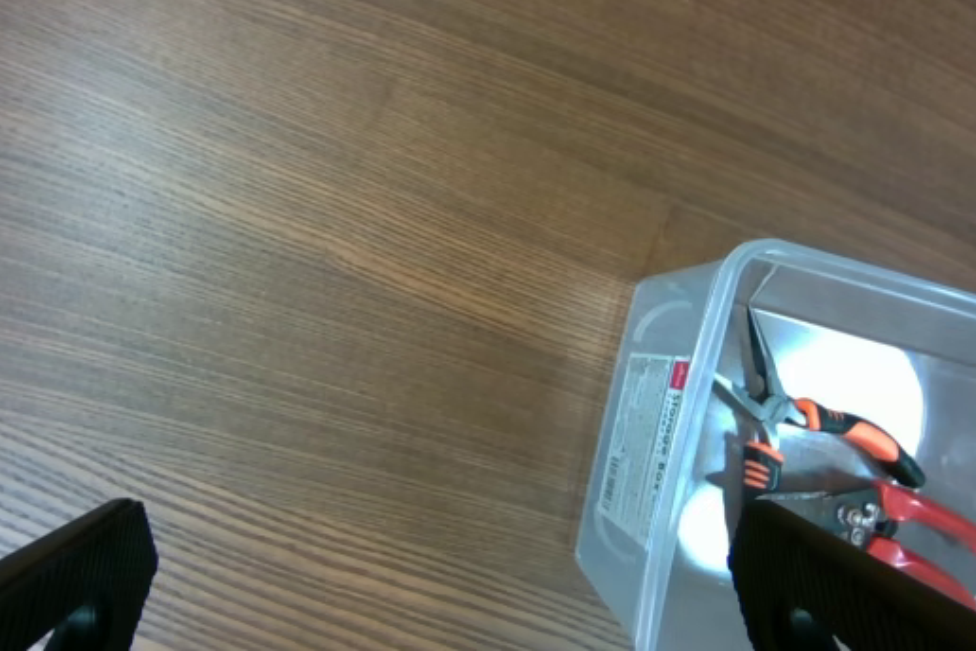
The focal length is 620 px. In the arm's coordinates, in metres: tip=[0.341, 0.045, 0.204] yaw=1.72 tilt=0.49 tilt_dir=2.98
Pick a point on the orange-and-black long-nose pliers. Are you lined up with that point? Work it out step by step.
Orange-and-black long-nose pliers: pixel (772, 405)
Spot straight below the gripper: (373, 382)
Offset right in the image ≈ 0.216 m
Offset up in the image ≈ -0.012 m
Image right, in the arm's axes = (cos(yaw), sin(yaw)) = (cos(1.72), sin(1.72)) = (-0.149, 0.989)
Image up, in the arm's axes = (-sin(yaw), cos(yaw)) = (-0.989, -0.149)
Move = offset right × image right + offset up × image up = 0.216 × (-0.149, 0.989) + (-0.012) × (-0.989, -0.149) = (-0.020, 0.215) m
Goal = tip + move = (0.341, 0.045) + (-0.020, 0.215) = (0.321, 0.260) m
Distance to move = √((-0.020)² + 0.215²) = 0.216 m
Lined up (within 0.02 m)? 0.216 ≥ 0.02, so no
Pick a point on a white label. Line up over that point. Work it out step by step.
White label: pixel (655, 379)
Spot straight below the gripper: (373, 382)
Offset right in the image ≈ 0.122 m
Offset up in the image ≈ 0.007 m
Image right, in the arm's axes = (cos(yaw), sin(yaw)) = (cos(1.72), sin(1.72)) = (-0.149, 0.989)
Image up, in the arm's axes = (-sin(yaw), cos(yaw)) = (-0.989, -0.149)
Move = offset right × image right + offset up × image up = 0.122 × (-0.149, 0.989) + 0.007 × (-0.989, -0.149) = (-0.025, 0.120) m
Goal = tip + move = (0.341, 0.045) + (-0.025, 0.120) = (0.316, 0.165) m
Distance to move = √((-0.025)² + 0.120²) = 0.123 m
Lined up before moving (within 0.02 m)? 0.123 ≥ 0.02, so no
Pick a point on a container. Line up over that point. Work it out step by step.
Container: pixel (914, 354)
Spot straight below the gripper: (373, 382)
Offset right in the image ≈ 0.323 m
Offset up in the image ≈ 0.015 m
Image right, in the arm's axes = (cos(yaw), sin(yaw)) = (cos(1.72), sin(1.72)) = (-0.149, 0.989)
Image up, in the arm's axes = (-sin(yaw), cos(yaw)) = (-0.989, -0.149)
Move = offset right × image right + offset up × image up = 0.323 × (-0.149, 0.989) + 0.015 × (-0.989, -0.149) = (-0.063, 0.317) m
Goal = tip + move = (0.341, 0.045) + (-0.063, 0.317) = (0.278, 0.362) m
Distance to move = √((-0.063)² + 0.317²) = 0.323 m
Lined up before moving (within 0.02 m)? 0.323 ≥ 0.02, so no
